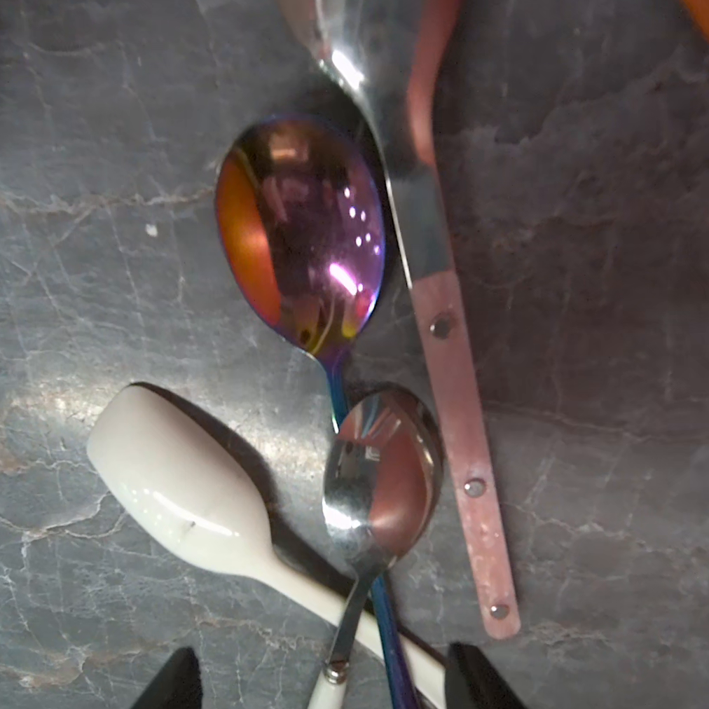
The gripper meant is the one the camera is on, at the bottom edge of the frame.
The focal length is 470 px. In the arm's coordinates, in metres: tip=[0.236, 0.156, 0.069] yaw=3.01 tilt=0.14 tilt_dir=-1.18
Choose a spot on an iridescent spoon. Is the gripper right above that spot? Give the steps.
Iridescent spoon: pixel (300, 231)
Where the gripper would land: (338, 525)
Gap right in the picture ≈ -0.010 m
Gap up in the picture ≈ 0.079 m
Picture right, in the arm's axes = (cos(yaw), sin(yaw)) = (cos(3.01), sin(3.01)) = (-0.991, 0.131)
Picture up, in the arm's axes = (-sin(yaw), cos(yaw)) = (-0.131, -0.991)
Move = gap right × picture right + gap up × picture up = -0.010 × (-0.991, 0.131) + 0.079 × (-0.131, -0.991) = (0.000, -0.080) m
New position = tip + move = (0.236, 0.156) + (0.000, -0.080) = (0.236, 0.076) m
Length of the move = √(0.000² + (-0.080)²) = 0.080 m
Lined up (within 0.02 m)? 0.080 ≥ 0.02, so no
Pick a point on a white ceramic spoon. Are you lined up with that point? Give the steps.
White ceramic spoon: pixel (183, 491)
Where the gripper would land: (338, 525)
Gap right in the picture ≈ -0.045 m
Gap up in the picture ≈ 0.013 m
Picture right, in the arm's axes = (cos(yaw), sin(yaw)) = (cos(3.01), sin(3.01)) = (-0.991, 0.131)
Picture up, in the arm's axes = (-sin(yaw), cos(yaw)) = (-0.131, -0.991)
Move = gap right × picture right + gap up × picture up = -0.045 × (-0.991, 0.131) + 0.013 × (-0.131, -0.991) = (0.043, -0.019) m
New position = tip + move = (0.236, 0.156) + (0.043, -0.019) = (0.279, 0.137) m
Length of the move = √(0.043² + (-0.019)²) = 0.047 m
Lined up (within 0.02 m)? 0.047 ≥ 0.02, so no
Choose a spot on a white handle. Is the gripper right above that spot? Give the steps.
White handle: pixel (380, 476)
Where the gripper would land: (338, 525)
Gap right in the picture ≈ 0.012 m
Gap up in the picture ≈ 0.016 m
Picture right, in the arm's axes = (cos(yaw), sin(yaw)) = (cos(3.01), sin(3.01)) = (-0.991, 0.131)
Picture up, in the arm's axes = (-sin(yaw), cos(yaw)) = (-0.131, -0.991)
Move = gap right × picture right + gap up × picture up = 0.012 × (-0.991, 0.131) + 0.016 × (-0.131, -0.991) = (-0.014, -0.014) m
New position = tip + move = (0.236, 0.156) + (-0.014, -0.014) = (0.222, 0.142) m
Length of the move = √((-0.014)² + (-0.014)²) = 0.01980 m
Lined up (within 0.02 m)? 0.01980 < 0.02, so yes
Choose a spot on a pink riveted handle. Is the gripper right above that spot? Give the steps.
Pink riveted handle: pixel (461, 403)
Where the gripper would land: (338, 525)
Gap right in the picture ≈ 0.032 m
Gap up in the picture ≈ 0.039 m
Picture right, in the arm's axes = (cos(yaw), sin(yaw)) = (cos(3.01), sin(3.01)) = (-0.991, 0.131)
Picture up, in the arm's axes = (-sin(yaw), cos(yaw)) = (-0.131, -0.991)
Move = gap right × picture right + gap up × picture up = 0.032 × (-0.991, 0.131) + 0.039 × (-0.131, -0.991) = (-0.037, -0.034) m
New position = tip + move = (0.236, 0.156) + (-0.037, -0.034) = (0.199, 0.122) m
Length of the move = √((-0.037)² + (-0.034)²) = 0.050 m
Lined up (within 0.02 m)? 0.050 ≥ 0.02, so no
